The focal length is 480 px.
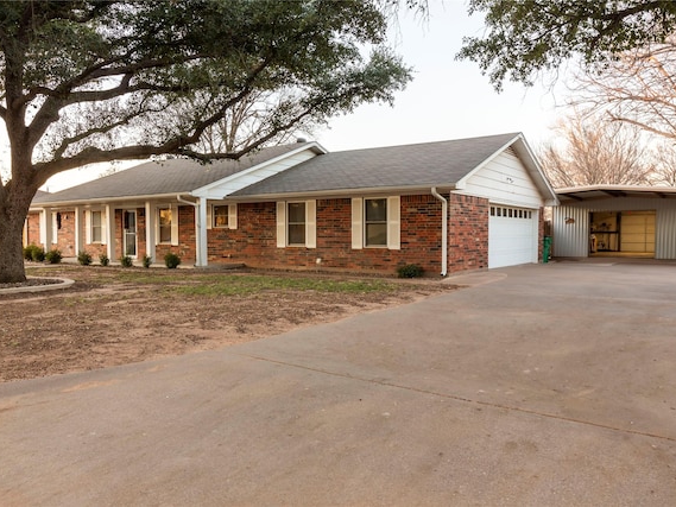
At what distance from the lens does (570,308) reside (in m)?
7.78

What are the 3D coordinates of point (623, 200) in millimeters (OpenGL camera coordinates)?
(11973, 2243, -19946)

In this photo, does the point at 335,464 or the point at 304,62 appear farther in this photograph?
the point at 304,62

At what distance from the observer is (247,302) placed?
8.83 metres

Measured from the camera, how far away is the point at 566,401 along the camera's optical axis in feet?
12.0

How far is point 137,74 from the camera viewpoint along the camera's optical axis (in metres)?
11.1

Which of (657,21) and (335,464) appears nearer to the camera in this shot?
(335,464)

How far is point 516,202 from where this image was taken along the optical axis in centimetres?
1629

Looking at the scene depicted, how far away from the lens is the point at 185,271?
15.8 meters

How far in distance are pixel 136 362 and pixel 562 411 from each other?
3958 millimetres

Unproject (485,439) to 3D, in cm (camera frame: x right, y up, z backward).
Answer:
(93, -117, -301)

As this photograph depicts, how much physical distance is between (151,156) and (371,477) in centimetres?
1200

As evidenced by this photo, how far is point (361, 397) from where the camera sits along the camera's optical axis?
12.6ft

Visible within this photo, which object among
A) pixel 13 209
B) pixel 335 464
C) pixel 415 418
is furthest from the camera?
pixel 13 209

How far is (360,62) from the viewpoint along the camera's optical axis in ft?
36.0

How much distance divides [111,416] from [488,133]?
16.7 m

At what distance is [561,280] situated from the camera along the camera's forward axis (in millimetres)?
11754

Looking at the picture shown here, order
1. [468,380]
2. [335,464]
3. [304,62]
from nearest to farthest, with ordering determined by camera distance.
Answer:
[335,464] < [468,380] < [304,62]

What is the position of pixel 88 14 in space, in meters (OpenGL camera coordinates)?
(-4.54, 4.35, -8.82)

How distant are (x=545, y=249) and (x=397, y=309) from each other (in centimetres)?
1328

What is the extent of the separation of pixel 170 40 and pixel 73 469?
28.9 feet

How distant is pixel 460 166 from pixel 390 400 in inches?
400

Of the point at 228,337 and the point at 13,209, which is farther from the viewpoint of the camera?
the point at 13,209
